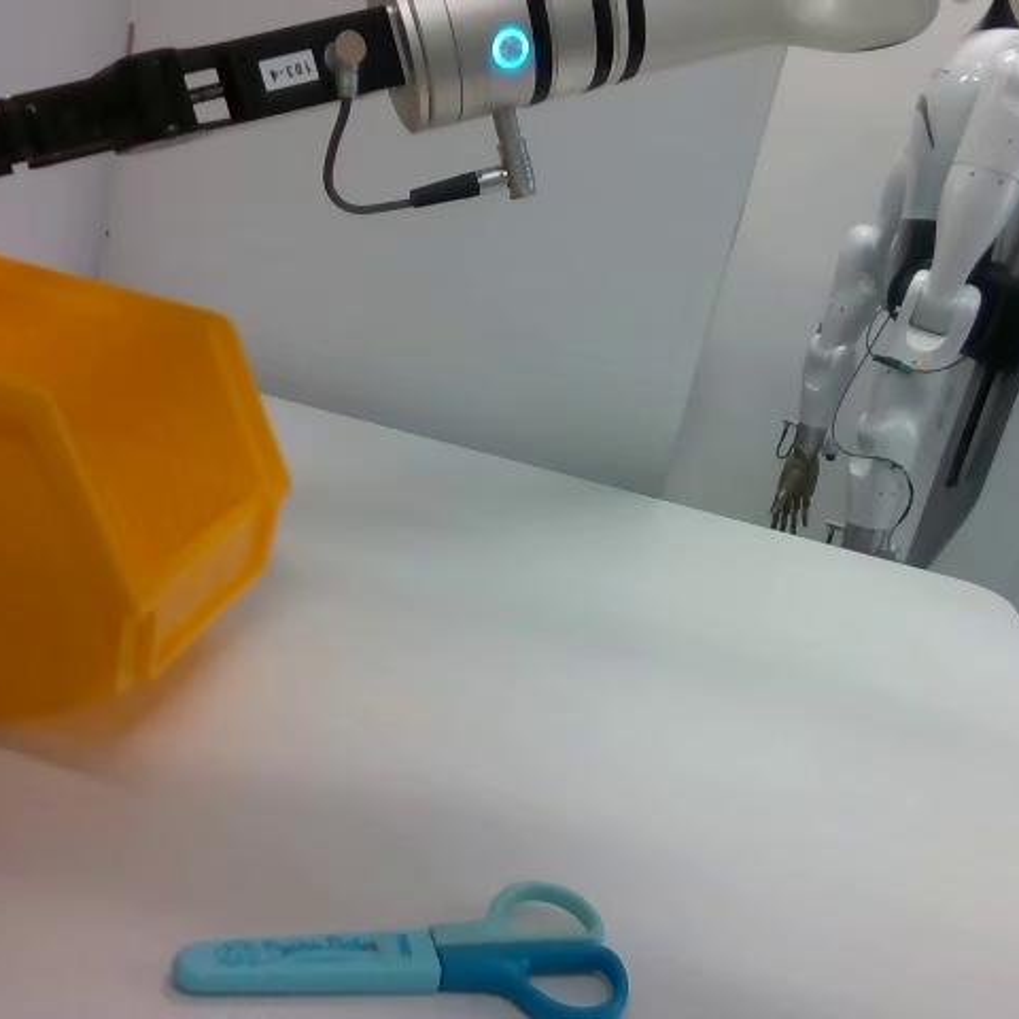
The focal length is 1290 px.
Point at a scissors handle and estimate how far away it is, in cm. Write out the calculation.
Pixel: (504, 971)
Endpoints: (442, 980), (627, 980)
Span in the image = 627 - 442 = 185 px
Physical span ≈ 5.3 cm
Depth = focal length · physical span / span in the image = 1290 · 5.3 / 185 = 37.0 cm
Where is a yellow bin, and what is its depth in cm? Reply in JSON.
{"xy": [102, 546], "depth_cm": 38.1}
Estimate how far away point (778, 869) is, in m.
0.446
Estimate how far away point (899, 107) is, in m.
2.508
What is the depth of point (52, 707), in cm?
40.8
